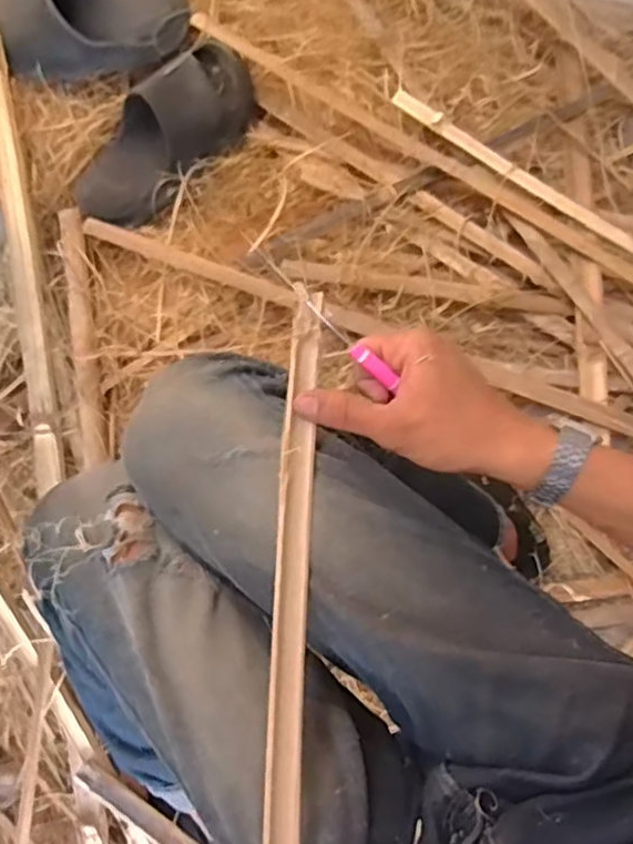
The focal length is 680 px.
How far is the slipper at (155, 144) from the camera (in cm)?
86.8
